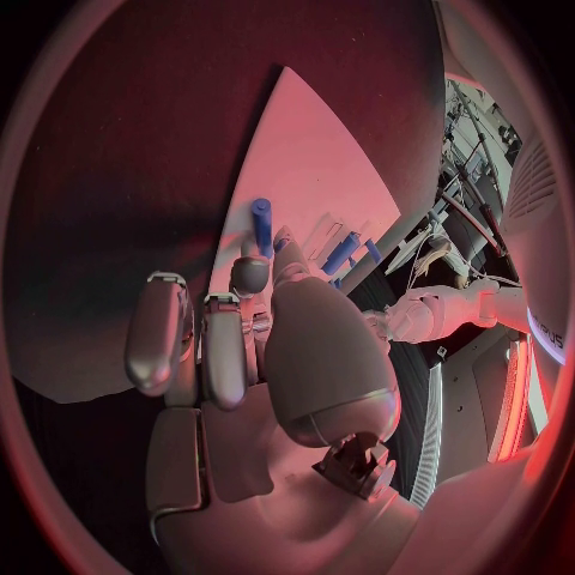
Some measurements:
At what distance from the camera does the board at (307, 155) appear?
About 0.102 meters.
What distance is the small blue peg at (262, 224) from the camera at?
About 0.114 meters.
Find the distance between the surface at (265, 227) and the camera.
About 0.117 meters.
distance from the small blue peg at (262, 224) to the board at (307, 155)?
About 0.053 meters.
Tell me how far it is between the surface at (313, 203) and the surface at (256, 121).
About 0.085 meters.
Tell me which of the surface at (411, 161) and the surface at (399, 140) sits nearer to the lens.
The surface at (399, 140).
